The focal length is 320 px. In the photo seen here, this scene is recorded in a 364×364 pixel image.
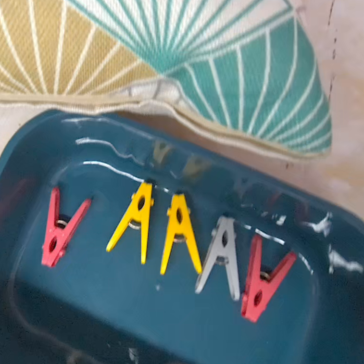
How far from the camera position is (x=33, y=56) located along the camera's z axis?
0.526 feet

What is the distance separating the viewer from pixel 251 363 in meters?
0.241

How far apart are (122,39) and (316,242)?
17.7 cm

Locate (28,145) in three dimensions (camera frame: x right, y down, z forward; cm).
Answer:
(-10.1, -2.2, 19.9)

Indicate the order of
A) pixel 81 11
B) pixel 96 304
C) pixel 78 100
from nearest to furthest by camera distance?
pixel 81 11, pixel 78 100, pixel 96 304

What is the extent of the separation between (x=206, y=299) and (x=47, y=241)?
128 mm

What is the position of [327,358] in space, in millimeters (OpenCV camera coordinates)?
(91, 108, 223)

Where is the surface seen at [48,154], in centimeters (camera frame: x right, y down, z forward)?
(-9.7, -1.9, 22.3)

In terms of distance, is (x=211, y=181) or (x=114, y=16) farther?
(x=211, y=181)

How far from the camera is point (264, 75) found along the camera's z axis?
6.62 inches

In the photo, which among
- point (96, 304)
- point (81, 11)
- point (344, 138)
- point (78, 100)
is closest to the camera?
point (81, 11)

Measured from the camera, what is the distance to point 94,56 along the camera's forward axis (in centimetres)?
16.3

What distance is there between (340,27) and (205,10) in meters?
0.206

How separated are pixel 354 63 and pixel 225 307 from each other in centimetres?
21.7

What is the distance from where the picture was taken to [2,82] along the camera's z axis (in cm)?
16.7

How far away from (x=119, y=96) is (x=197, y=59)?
1.88 inches

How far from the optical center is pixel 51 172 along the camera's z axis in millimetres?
239

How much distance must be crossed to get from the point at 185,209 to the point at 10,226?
0.130 m

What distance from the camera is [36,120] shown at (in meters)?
0.194

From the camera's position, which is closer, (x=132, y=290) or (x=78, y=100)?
(x=78, y=100)

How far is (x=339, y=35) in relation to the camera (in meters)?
0.312

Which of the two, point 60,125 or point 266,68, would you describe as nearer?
point 266,68

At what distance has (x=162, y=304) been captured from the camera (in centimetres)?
24.0
